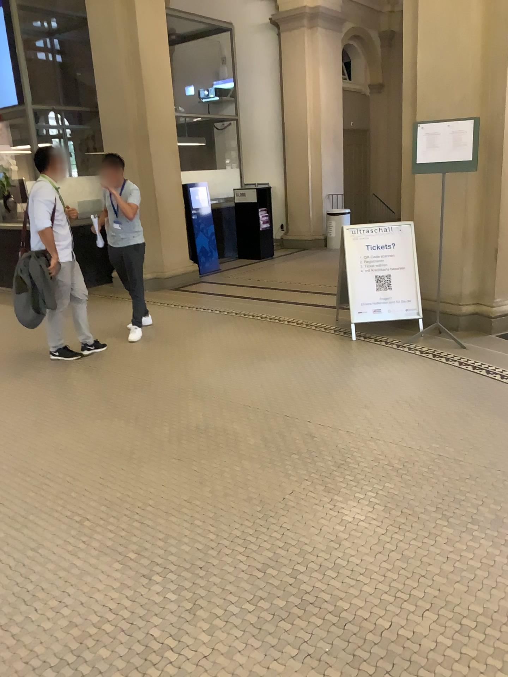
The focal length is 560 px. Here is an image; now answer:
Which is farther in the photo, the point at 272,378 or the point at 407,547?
the point at 272,378

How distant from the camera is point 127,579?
7.29ft

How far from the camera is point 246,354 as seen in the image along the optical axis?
4.83 meters

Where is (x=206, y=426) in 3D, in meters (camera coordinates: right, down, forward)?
(-0.30, 0.56, 3.53)

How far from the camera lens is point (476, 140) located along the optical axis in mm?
4445

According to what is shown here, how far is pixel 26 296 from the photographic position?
4594mm

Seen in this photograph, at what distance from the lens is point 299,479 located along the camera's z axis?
2875 mm

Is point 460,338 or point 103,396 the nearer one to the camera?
point 103,396

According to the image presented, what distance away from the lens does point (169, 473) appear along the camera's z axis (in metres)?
2.99

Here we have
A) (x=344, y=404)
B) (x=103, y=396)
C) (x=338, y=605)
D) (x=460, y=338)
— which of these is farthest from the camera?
(x=460, y=338)

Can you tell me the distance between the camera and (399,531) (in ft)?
7.90

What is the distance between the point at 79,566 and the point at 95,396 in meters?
1.89

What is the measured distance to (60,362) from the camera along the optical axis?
4.88 metres

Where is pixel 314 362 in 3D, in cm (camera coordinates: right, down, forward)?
(49, 21, 457)

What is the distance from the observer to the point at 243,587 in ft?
7.02

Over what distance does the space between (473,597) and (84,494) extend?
72.3 inches

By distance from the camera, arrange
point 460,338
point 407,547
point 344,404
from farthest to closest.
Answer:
point 460,338 → point 344,404 → point 407,547

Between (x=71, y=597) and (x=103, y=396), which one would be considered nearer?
(x=71, y=597)

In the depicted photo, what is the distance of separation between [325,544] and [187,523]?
63 centimetres

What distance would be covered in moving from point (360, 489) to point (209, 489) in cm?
74

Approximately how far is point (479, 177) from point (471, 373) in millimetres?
1662

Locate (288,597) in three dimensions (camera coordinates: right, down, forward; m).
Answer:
(0.12, 0.96, 2.07)

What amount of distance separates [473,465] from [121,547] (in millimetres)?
1770
